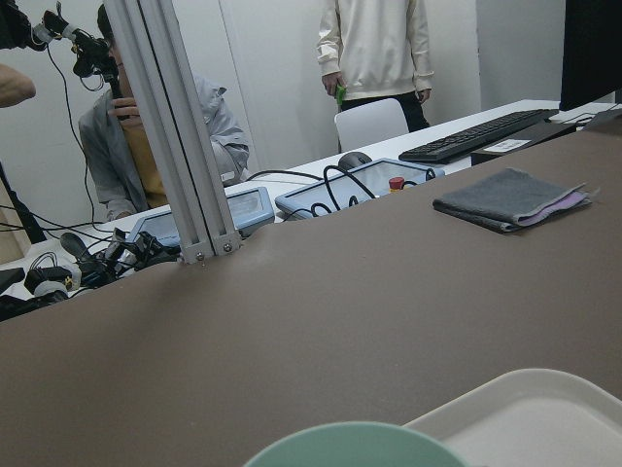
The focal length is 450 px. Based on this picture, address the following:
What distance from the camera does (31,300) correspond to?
600 mm

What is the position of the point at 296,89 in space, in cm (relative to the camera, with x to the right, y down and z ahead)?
(-8.1, -81.2, 251.1)

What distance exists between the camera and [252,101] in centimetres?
245.1

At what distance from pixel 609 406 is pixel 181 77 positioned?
0.448 meters

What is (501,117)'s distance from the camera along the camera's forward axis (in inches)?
50.16

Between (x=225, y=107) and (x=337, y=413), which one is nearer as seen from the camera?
(x=337, y=413)

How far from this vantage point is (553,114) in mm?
1183

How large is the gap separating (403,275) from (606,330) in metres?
0.163

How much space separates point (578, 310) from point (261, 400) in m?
0.231

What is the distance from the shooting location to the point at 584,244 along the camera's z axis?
15.92 inches

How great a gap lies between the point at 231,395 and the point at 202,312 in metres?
0.127

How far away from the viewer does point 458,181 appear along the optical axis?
2.046 feet

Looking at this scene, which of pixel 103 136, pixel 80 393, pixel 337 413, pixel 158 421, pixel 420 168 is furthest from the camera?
pixel 103 136

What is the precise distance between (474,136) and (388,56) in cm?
109.1

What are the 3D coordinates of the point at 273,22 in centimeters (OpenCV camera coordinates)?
(-19.9, -111.7, 236.6)

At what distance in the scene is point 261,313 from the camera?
400mm

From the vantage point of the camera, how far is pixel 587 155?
618mm

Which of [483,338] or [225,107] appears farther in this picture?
[225,107]

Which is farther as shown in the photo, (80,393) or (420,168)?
(420,168)

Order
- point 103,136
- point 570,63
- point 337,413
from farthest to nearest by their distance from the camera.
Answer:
1. point 103,136
2. point 570,63
3. point 337,413

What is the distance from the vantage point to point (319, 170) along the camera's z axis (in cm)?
119.9

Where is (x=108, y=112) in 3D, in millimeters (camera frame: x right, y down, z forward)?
(-599, -365, 1332)

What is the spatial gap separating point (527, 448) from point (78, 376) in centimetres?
32.9
